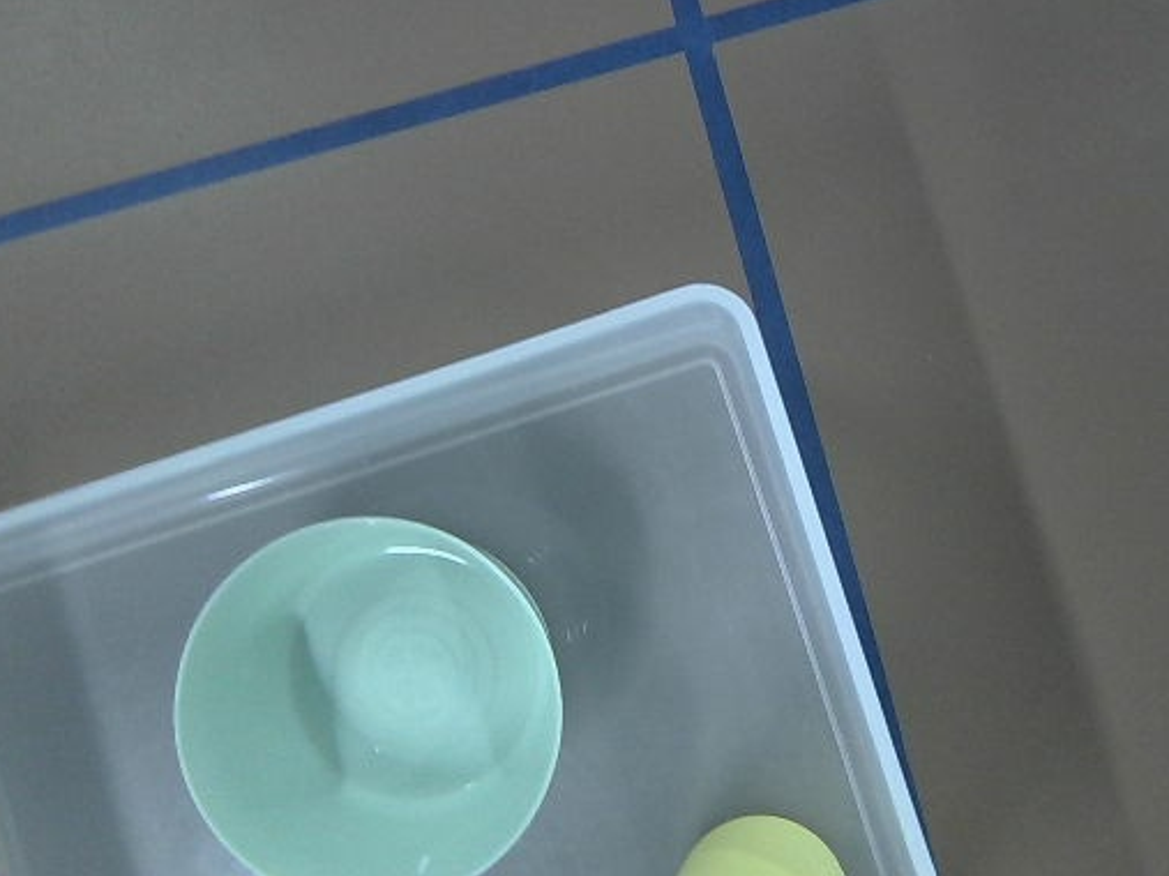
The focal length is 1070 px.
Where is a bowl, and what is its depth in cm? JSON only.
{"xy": [367, 697], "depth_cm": 36.8}
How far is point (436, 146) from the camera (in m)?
0.378
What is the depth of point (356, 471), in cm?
37.3
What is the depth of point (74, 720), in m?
0.374
